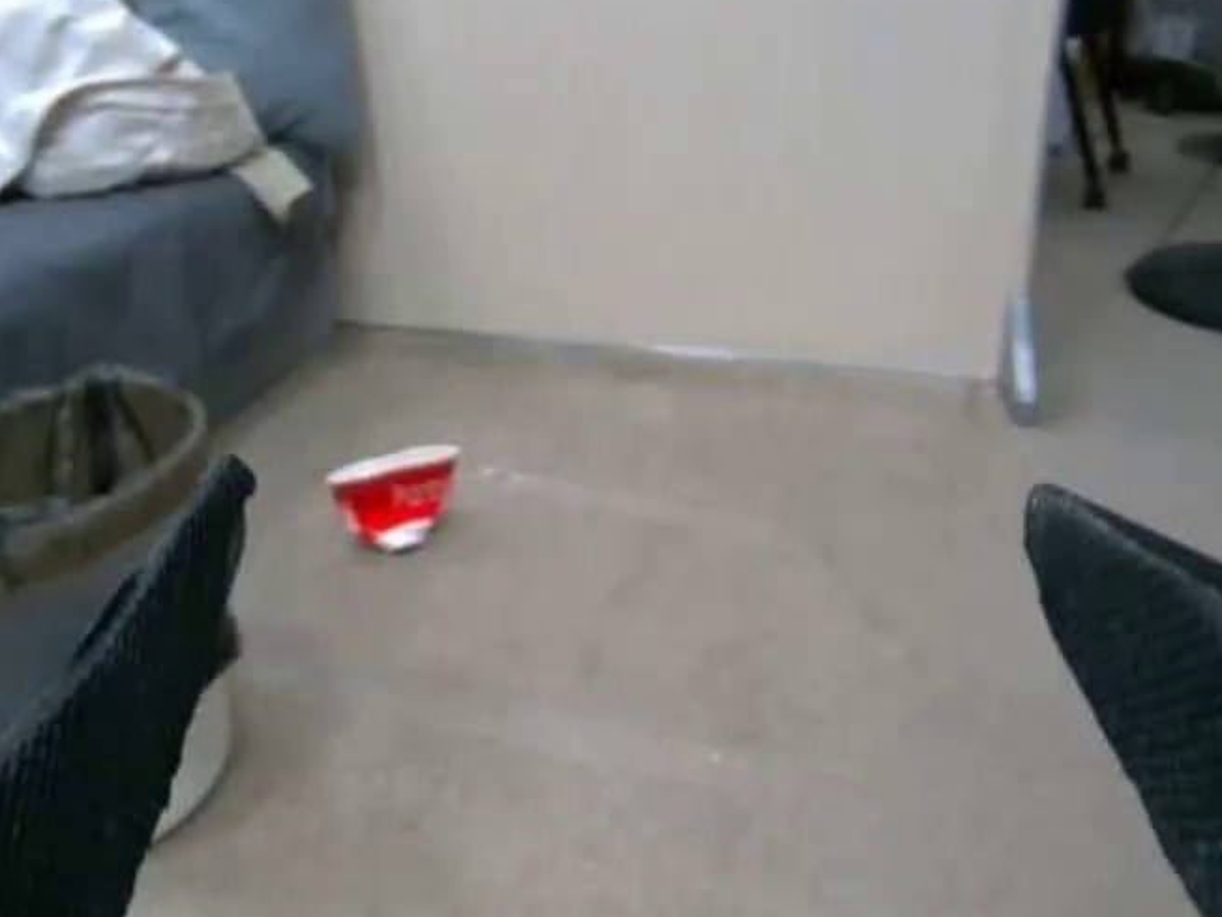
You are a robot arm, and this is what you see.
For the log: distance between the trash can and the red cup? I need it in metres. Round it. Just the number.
0.50
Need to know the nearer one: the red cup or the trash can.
trash can
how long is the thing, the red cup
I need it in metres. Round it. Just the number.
0.14
